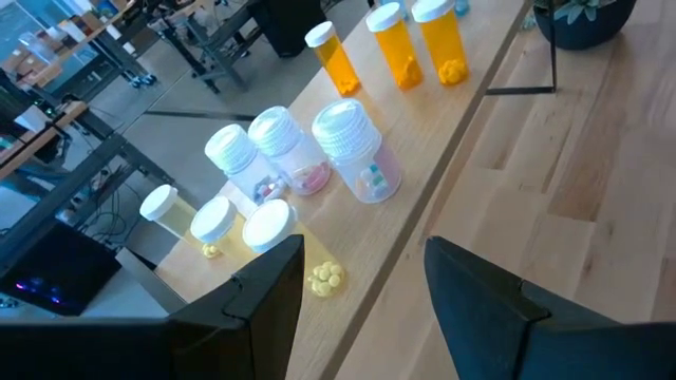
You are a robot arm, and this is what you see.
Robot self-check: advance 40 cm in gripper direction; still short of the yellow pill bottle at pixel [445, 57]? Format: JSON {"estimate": false}
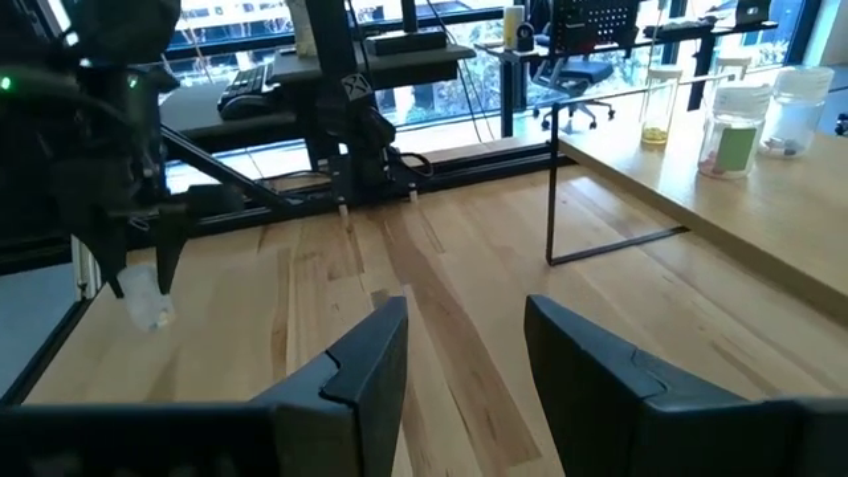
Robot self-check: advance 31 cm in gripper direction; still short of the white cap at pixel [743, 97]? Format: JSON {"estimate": false}
